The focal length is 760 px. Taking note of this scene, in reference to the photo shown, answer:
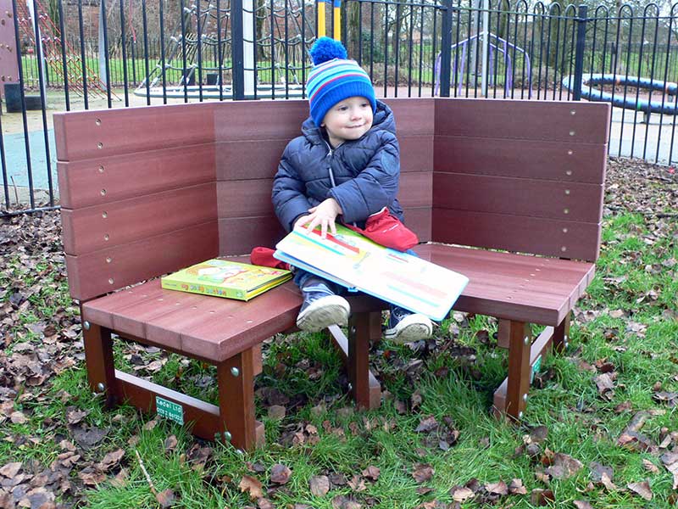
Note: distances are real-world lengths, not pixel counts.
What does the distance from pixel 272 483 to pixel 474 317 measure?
177cm

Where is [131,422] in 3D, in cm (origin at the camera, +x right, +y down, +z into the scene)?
(-77, 62, 282)

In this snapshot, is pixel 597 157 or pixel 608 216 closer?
pixel 597 157

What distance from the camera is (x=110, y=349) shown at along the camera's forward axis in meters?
2.89

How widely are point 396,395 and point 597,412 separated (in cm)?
78

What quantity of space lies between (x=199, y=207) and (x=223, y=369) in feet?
2.95

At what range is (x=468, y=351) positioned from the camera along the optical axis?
3518 millimetres

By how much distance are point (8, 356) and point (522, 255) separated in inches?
91.0

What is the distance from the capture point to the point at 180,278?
2.85 m

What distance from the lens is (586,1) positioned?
1964 cm

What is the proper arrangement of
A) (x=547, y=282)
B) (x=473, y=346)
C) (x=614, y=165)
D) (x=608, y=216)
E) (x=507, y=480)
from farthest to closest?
(x=614, y=165) > (x=608, y=216) > (x=473, y=346) > (x=547, y=282) > (x=507, y=480)

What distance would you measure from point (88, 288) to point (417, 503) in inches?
54.2

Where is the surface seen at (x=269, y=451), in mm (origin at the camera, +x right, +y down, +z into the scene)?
(-238, 672, 2590)

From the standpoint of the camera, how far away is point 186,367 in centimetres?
337

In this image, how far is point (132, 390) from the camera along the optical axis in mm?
2883

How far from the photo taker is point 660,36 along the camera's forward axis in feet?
81.4

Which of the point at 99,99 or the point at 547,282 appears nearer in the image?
the point at 547,282

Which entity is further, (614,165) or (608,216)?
(614,165)

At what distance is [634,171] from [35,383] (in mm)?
6938

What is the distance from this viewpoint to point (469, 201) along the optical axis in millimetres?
3508

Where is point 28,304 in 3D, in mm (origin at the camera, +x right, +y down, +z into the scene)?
(-1629, 260, 3984)

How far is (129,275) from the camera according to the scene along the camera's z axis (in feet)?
9.53

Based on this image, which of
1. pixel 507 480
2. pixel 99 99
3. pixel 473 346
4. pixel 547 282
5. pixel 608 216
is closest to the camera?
pixel 507 480
